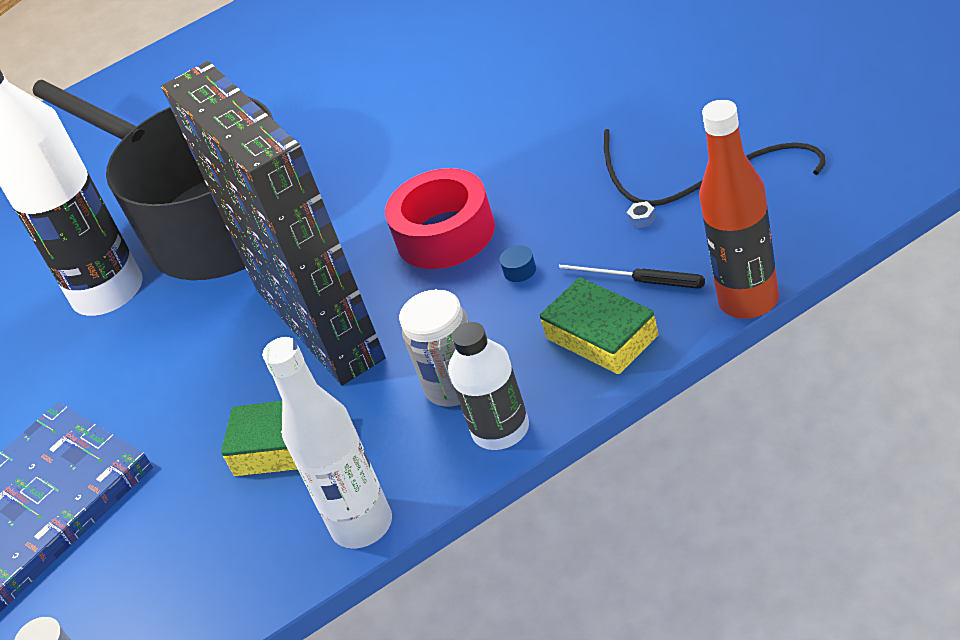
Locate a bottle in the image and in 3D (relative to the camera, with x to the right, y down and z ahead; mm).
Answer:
[736,219], at (234, -92, 1345)

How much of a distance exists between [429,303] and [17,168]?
47.6 centimetres

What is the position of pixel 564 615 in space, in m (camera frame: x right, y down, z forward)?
(0.136, 0.474, 2.364)

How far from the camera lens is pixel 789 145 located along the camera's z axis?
159.4 cm

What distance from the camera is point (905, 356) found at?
2.58m

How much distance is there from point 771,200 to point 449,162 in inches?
15.38

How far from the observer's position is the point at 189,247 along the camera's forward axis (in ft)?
5.38

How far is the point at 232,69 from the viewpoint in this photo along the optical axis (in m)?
1.99

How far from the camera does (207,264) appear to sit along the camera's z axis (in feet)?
5.44

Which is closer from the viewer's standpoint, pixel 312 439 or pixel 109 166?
pixel 312 439

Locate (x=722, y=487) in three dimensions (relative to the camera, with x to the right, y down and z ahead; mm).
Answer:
(407, 281, 2472)

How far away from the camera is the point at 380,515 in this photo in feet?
4.38

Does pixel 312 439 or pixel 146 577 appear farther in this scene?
pixel 146 577

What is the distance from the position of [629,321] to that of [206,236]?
503 mm

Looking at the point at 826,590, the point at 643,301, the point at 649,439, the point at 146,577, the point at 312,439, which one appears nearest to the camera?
the point at 312,439

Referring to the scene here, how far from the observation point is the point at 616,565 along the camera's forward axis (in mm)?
2410

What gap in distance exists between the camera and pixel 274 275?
1.48 m

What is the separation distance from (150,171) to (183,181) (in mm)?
51
